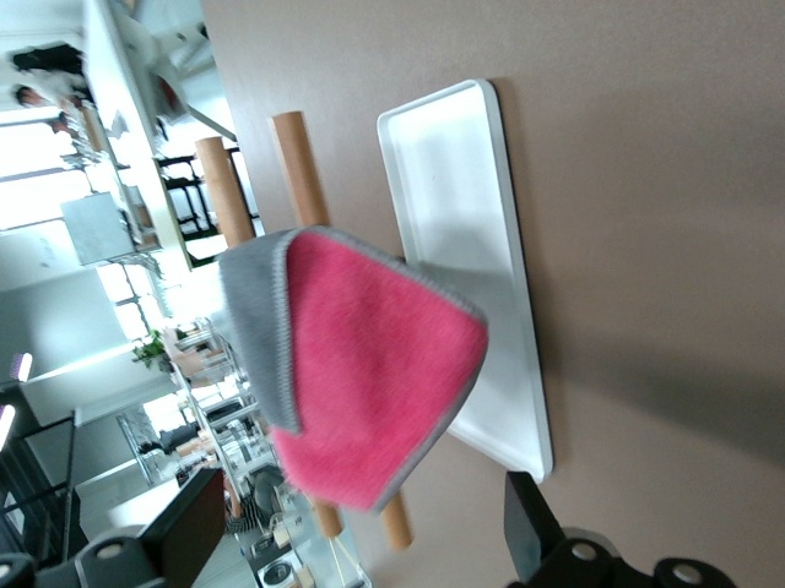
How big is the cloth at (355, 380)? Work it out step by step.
Actual span: about 12.5 cm
Edges: (226, 303), (443, 432)
Apparent span = sqrt((443 - 226)^2 + (432 - 303)^2) = 252 px
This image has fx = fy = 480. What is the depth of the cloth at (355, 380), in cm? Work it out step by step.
Depth = focal length * actual span / apparent span = 480 * 12.5 / 252 = 23.8 cm
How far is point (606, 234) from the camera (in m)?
0.208
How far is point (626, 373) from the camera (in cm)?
22.5
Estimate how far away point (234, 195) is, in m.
0.236
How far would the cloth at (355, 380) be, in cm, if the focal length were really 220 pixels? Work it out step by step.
Depth = focal length * actual span / apparent span = 220 * 12.5 / 252 = 10.9 cm
